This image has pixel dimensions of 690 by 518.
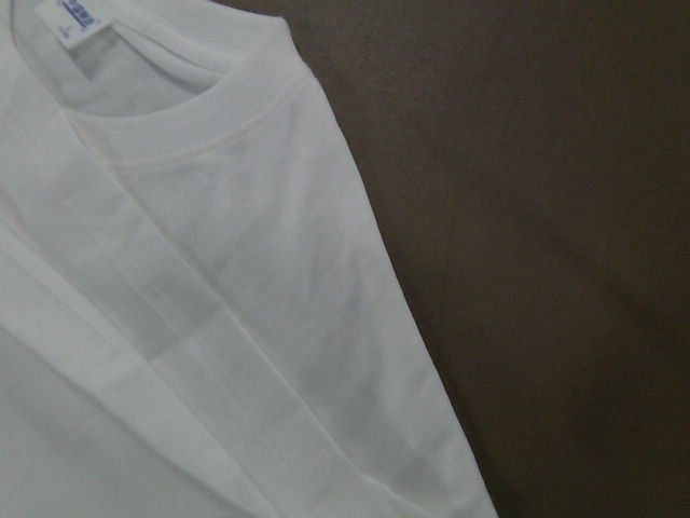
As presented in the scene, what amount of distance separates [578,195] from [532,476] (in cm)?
9.6

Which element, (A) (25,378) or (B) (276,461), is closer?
(B) (276,461)

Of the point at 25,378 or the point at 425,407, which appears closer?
the point at 425,407

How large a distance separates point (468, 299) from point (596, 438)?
0.060m

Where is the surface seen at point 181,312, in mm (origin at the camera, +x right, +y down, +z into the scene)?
(-65, 22, 198)

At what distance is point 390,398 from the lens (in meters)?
0.174

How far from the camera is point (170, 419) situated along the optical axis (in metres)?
0.195

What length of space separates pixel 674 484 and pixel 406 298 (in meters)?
0.102

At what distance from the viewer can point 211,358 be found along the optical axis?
193 mm

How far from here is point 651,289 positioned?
0.537 feet

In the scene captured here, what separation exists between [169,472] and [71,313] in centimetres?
7.8

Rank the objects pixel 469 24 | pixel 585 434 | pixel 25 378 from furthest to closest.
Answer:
pixel 25 378 > pixel 469 24 > pixel 585 434

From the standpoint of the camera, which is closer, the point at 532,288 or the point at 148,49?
the point at 532,288

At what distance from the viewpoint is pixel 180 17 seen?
8.44 inches

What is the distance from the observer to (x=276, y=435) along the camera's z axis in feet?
0.603

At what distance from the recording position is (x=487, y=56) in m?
0.186

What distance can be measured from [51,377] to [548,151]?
216 millimetres

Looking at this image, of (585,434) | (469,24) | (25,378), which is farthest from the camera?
(25,378)

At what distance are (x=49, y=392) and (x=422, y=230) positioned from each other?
168 millimetres

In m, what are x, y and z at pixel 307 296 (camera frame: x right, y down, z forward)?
(-0.015, 0.015, 0.188)

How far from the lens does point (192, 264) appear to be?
0.200 metres

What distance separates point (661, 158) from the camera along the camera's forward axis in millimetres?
168

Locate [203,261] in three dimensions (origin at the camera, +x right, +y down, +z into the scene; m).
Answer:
(-0.057, 0.002, 0.199)
